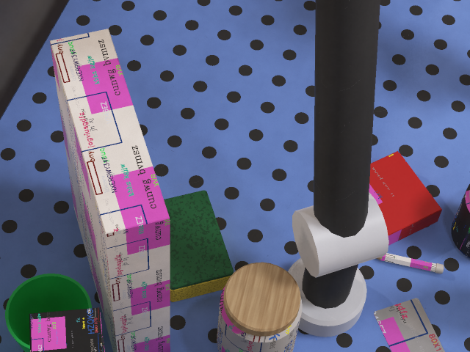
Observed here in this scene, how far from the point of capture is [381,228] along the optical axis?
3.487 ft

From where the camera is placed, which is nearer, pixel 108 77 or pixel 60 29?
pixel 108 77

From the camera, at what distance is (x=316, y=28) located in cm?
91.4

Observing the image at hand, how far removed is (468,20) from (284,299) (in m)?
0.541

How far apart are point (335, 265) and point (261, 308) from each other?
84mm

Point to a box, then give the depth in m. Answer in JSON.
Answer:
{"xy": [402, 197], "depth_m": 1.257}

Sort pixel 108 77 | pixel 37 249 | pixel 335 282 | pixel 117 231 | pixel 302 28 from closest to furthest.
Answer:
1. pixel 117 231
2. pixel 108 77
3. pixel 335 282
4. pixel 37 249
5. pixel 302 28

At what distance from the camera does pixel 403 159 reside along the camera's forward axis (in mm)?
1284

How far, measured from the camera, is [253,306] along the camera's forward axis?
1080mm

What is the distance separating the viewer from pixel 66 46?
100.6cm

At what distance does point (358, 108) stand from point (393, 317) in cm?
34.3

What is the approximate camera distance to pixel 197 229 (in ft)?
3.979

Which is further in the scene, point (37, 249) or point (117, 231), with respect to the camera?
point (37, 249)

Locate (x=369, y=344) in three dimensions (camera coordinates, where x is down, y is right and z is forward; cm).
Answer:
(17.9, 14.3, 119.0)

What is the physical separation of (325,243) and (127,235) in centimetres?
21.9

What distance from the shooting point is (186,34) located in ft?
4.609

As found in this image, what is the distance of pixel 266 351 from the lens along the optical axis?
1102 mm

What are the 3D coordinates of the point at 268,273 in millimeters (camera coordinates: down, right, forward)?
(96, 33, 1100)
